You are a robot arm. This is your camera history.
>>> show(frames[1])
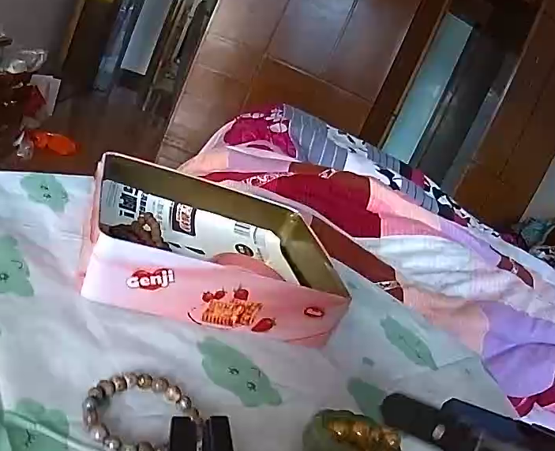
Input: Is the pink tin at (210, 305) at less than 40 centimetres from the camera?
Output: Yep.
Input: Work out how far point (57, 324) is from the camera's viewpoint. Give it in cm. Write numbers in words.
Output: Twenty-six centimetres.
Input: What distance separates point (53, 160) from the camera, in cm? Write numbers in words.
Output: Two hundred twelve centimetres.
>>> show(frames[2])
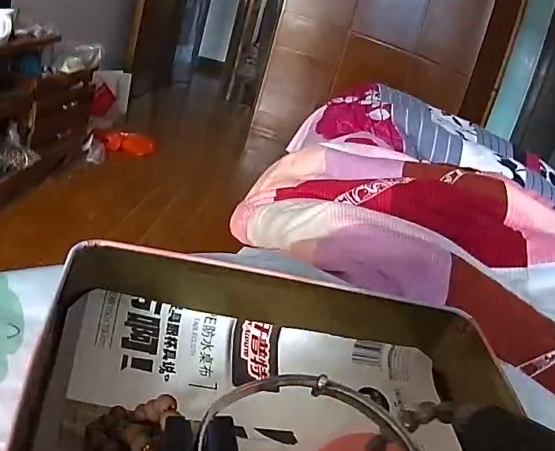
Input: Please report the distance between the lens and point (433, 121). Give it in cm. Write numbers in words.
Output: One hundred forty-four centimetres.
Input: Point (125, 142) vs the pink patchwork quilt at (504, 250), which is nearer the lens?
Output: The pink patchwork quilt at (504, 250).
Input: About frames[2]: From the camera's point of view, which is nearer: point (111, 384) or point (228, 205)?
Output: Point (111, 384).
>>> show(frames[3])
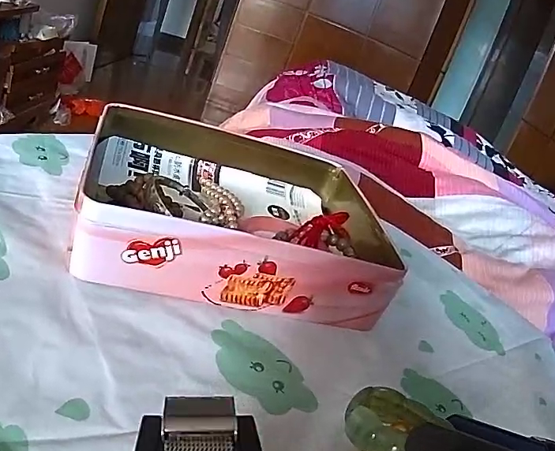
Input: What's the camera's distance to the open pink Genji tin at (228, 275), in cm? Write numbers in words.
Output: Twenty-six centimetres.
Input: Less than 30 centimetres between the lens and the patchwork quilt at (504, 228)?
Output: Nope.
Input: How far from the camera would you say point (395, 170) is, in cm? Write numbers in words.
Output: Eighty-eight centimetres.
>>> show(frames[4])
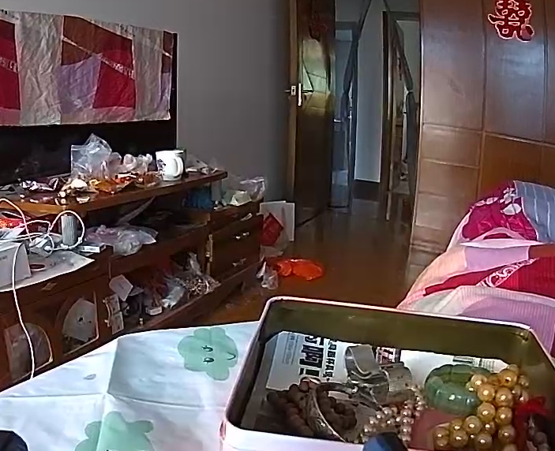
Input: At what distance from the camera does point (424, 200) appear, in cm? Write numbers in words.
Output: Three hundred ten centimetres.
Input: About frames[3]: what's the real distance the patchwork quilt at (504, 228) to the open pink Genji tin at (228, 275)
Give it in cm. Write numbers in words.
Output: Sixty-seven centimetres.
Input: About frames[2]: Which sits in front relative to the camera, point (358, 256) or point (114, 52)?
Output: Point (358, 256).
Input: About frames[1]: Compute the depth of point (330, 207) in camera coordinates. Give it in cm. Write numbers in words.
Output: Ninety-eight centimetres.
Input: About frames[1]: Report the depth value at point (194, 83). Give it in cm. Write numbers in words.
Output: Three hundred sixteen centimetres.
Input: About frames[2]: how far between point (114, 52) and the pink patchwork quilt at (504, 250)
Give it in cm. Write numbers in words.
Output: Two hundred sixty-five centimetres.
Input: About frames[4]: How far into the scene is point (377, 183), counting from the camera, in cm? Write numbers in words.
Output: Four hundred twenty-seven centimetres.
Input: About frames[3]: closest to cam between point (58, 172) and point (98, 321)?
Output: Point (98, 321).
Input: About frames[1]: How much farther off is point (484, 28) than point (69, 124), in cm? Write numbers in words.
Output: Seventy-six centimetres.
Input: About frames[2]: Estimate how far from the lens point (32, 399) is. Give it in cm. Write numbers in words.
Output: Thirteen centimetres.
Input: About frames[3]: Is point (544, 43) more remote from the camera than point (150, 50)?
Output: Nope.
